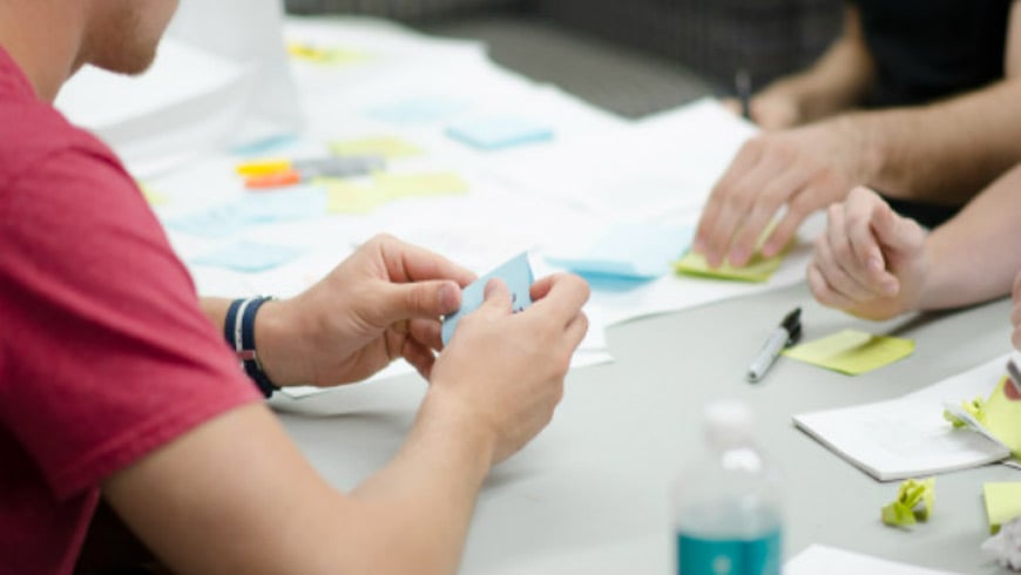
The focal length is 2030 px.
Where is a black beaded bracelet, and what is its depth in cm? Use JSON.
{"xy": [247, 339], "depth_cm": 136.9}
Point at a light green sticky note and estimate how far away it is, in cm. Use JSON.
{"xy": [852, 351], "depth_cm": 140.2}
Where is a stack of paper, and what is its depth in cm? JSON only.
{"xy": [910, 431], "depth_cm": 127.6}
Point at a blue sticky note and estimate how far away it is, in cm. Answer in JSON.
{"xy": [629, 251], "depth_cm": 157.4}
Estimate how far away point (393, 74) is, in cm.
220.3
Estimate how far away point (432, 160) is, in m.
1.865
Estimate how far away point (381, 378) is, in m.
1.401
